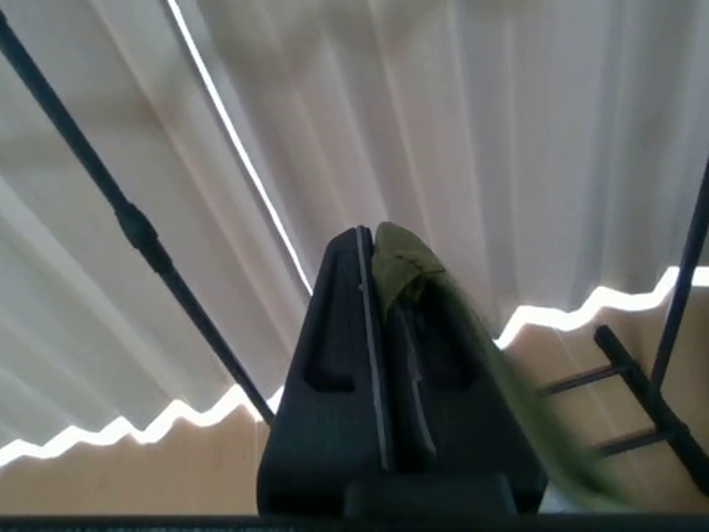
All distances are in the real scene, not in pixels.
Could you work out the distance between point x=429, y=232 and point x=6, y=348?
Answer:
~97.7 centimetres
Could you work out the distance between point x=112, y=458 and point x=703, y=435?
Answer:
~141.1 centimetres
Could you work out the distance between point x=666, y=34 and point x=460, y=46?
Answer:
~33.6 centimetres
